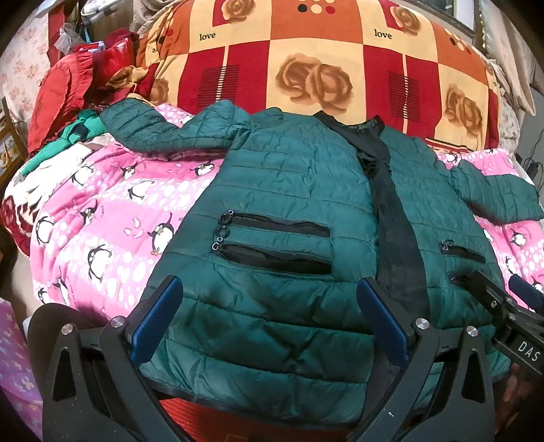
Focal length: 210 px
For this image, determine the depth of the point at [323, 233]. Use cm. About 21.1 cm.
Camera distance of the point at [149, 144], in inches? About 12.9 in.
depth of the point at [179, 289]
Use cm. About 10.3 cm.
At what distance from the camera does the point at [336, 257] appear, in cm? About 19.0 cm.
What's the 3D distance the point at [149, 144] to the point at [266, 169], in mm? About 236 mm.
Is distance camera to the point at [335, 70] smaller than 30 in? Yes.
